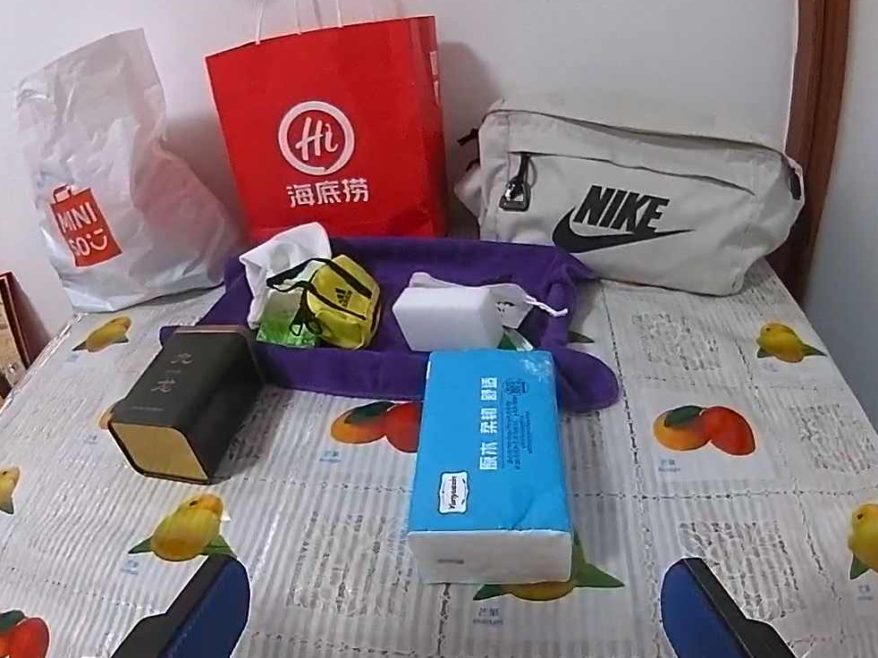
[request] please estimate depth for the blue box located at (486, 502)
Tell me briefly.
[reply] The camera sees the blue box located at (486, 502) at a depth of 0.291 m.
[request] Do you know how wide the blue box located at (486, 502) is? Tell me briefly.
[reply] Width-wise, the blue box located at (486, 502) comes in at 0.084 m.
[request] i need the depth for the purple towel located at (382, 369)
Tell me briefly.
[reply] Along the camera's viewing axis, the purple towel located at (382, 369) is 0.429 m out.
